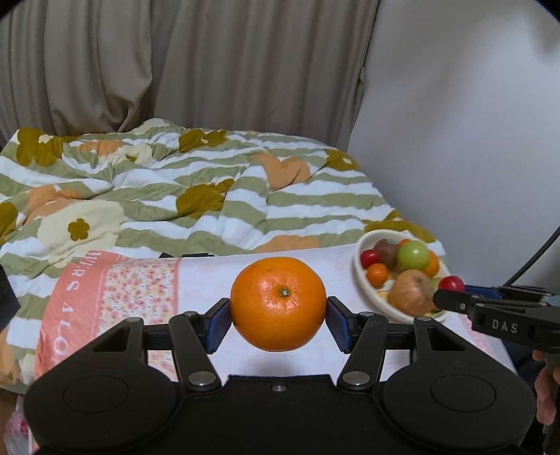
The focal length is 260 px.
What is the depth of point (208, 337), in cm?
10.6
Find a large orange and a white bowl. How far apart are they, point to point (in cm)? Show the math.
Large orange: pixel (279, 297), depth ≈ 13.0 cm
White bowl: pixel (366, 242), depth ≈ 43.3 cm
Difference in the image plane ≈ 15.2 cm
Depth difference = 43.3 − 13.0 = 30.3 cm
Distance = √(difference in the image plane² + depth difference²) = √(15.2² + 30.3²) = 33.9 cm
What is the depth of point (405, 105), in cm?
94.2
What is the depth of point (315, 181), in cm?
96.5
